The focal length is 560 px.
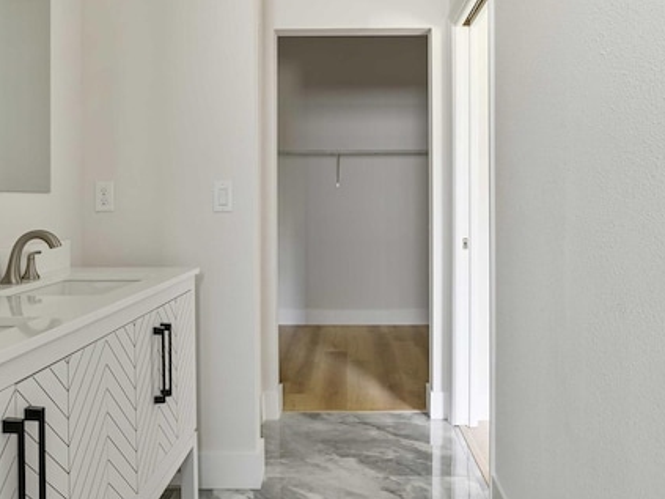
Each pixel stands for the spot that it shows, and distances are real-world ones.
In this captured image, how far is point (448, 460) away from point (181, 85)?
73.6 inches

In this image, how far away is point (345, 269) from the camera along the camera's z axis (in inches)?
192

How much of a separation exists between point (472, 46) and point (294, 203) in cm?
252

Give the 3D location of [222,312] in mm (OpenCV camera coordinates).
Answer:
(-419, 237, 2161)

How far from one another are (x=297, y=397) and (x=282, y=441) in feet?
1.94

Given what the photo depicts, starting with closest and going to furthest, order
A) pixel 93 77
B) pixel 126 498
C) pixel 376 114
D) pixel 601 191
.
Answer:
pixel 601 191
pixel 126 498
pixel 93 77
pixel 376 114

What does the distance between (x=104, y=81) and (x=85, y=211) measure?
51 centimetres

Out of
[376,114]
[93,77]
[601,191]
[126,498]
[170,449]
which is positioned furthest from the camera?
[376,114]

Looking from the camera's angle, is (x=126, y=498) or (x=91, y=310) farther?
(x=126, y=498)

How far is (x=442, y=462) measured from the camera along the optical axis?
7.80ft

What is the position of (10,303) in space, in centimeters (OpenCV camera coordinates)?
(-75, 12, 133)

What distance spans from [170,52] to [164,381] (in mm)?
1217

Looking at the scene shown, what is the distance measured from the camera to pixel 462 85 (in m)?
2.59

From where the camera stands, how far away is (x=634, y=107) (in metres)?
0.93

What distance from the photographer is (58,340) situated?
109cm

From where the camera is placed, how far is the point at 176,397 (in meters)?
1.83

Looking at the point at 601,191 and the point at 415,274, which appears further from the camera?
the point at 415,274

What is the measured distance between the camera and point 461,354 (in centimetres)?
267

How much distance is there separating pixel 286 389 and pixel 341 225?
1.85 m

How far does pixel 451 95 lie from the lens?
2622 mm

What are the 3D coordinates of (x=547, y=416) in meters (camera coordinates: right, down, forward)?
(0.55, 0.42, 1.43)

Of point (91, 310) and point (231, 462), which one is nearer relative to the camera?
point (91, 310)

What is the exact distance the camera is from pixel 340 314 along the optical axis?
4.89 meters
